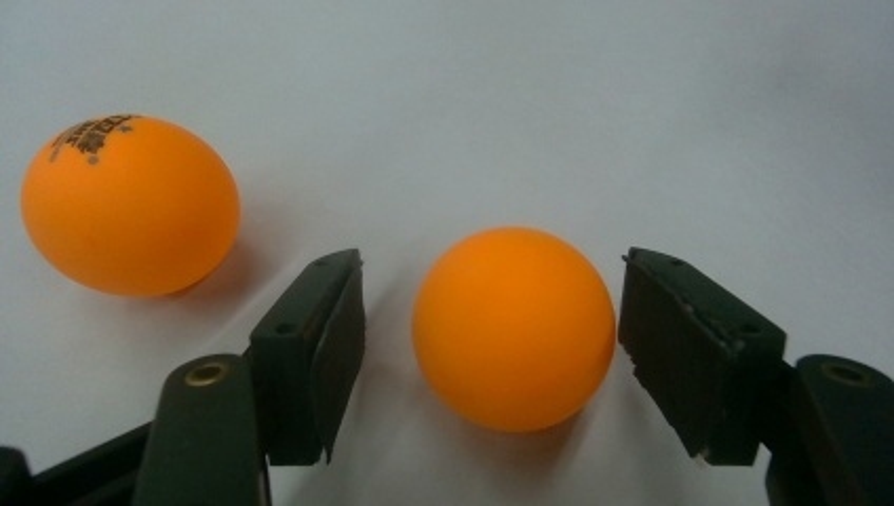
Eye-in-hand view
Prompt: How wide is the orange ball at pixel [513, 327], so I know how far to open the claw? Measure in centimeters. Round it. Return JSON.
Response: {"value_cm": 4}

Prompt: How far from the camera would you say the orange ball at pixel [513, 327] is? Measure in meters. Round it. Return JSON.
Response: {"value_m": 0.08}

